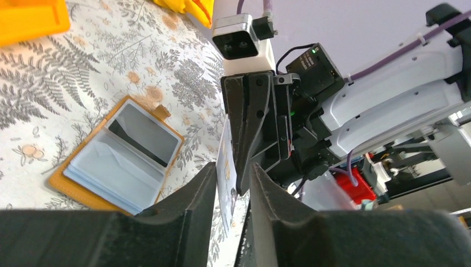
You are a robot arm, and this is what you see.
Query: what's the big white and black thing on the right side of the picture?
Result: a robot arm
Query: How far do the fingertips need to slide left or right to match up with the point seen at (143, 133)?
Result: 11.9 centimetres to the left
Query: Along the approach direction, how far is the point seen at (143, 133) past the fingertips?
Result: 12.0 centimetres
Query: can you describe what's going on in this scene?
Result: a black gripper is in front of a table covered in a white cloth with a leafy print, with a shallow tan-edged box lying on it. there are orange and yellow items along the top left, and white and black robot arms on the right. the background on the right looks like a cluttered room, with someone or something in red.
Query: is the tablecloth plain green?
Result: no, it's white with a dark leafy pattern
